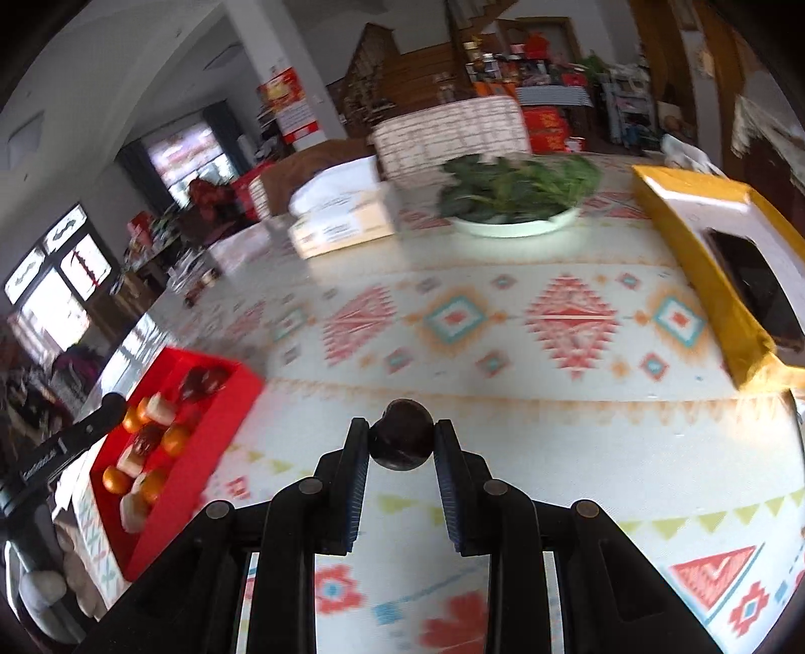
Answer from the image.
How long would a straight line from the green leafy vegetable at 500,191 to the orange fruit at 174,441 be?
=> 15.6 inches
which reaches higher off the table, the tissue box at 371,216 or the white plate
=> the tissue box
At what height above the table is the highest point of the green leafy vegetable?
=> 2.4 inches
